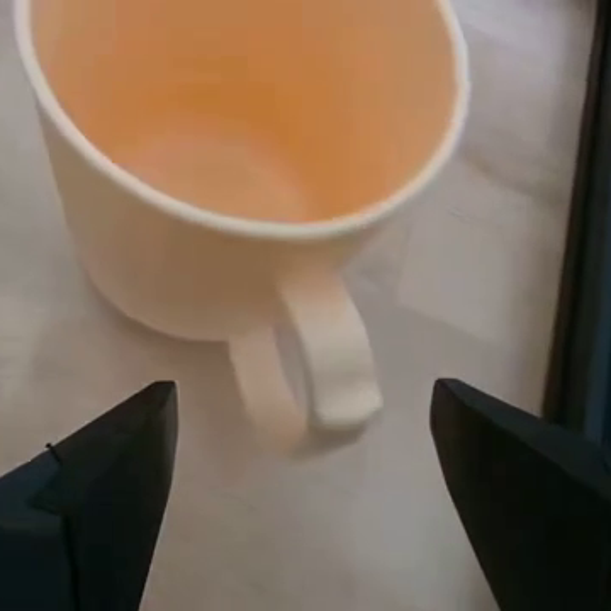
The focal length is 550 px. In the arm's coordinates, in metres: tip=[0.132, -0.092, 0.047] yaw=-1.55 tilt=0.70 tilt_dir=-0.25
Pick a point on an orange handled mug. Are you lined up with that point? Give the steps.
Orange handled mug: pixel (245, 162)
Where the gripper would land if it went straight down: (303, 401)
Gap right in the image ~ -0.001 m
Gap up in the image ~ 0.087 m
Image right, in the arm's axes = (cos(yaw), sin(yaw)) = (cos(-1.55), sin(-1.55)) = (0.021, -1.000)
Image up, in the arm's axes = (-sin(yaw), cos(yaw)) = (1.000, 0.021)
Move = gap right * image right + gap up * image up = -0.001 * (0.021, -1.000) + 0.087 * (1.000, 0.021) = (0.087, 0.003) m
New position = tip + move = (0.132, -0.092) + (0.087, 0.003) = (0.219, -0.089) m
Distance to move = sqrt(0.087**2 + 0.003**2) = 0.087 m
Lined up (within 0.02 m)? 0.087 >= 0.02, so no
